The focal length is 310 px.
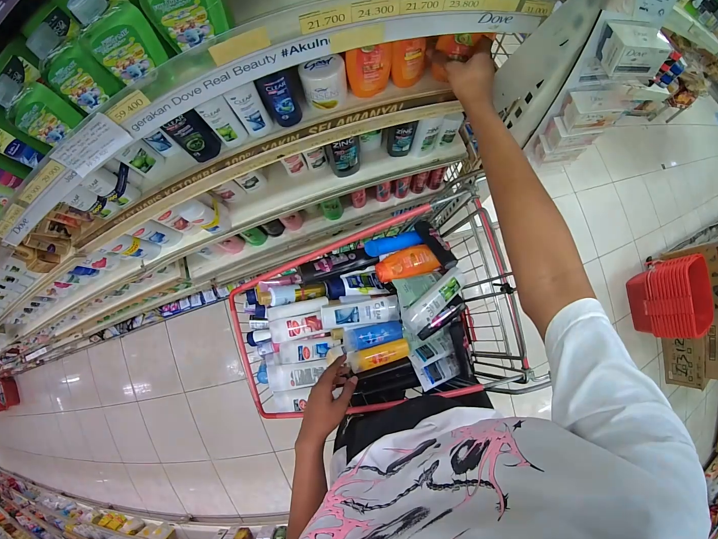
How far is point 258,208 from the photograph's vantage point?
74.2cm

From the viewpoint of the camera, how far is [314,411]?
470 mm

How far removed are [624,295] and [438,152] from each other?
1714mm

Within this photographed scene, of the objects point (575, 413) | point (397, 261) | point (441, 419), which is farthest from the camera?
point (397, 261)

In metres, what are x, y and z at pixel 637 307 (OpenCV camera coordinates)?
(1.813, 0.241, 1.423)

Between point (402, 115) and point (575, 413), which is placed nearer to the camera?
point (575, 413)

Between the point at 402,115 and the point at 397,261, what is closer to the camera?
the point at 402,115

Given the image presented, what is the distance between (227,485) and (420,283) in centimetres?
172.4

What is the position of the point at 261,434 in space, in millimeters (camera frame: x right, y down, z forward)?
(-510, 850, 1407)

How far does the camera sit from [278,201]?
74.2cm

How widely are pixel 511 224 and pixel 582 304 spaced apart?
125 mm

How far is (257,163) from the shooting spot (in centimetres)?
47.7

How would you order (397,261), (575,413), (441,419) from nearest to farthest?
(575,413) < (441,419) < (397,261)

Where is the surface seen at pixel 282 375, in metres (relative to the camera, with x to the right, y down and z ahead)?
(-0.160, 0.221, 0.614)

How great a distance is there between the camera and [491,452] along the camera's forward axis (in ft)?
0.787

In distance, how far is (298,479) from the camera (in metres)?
0.403

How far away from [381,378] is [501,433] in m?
0.411

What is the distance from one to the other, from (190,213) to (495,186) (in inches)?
22.21

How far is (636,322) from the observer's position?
139.3cm

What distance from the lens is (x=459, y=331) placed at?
2.165 feet

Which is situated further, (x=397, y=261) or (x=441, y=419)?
(x=397, y=261)

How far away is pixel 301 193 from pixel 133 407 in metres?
1.900

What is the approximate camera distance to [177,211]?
22.46 inches
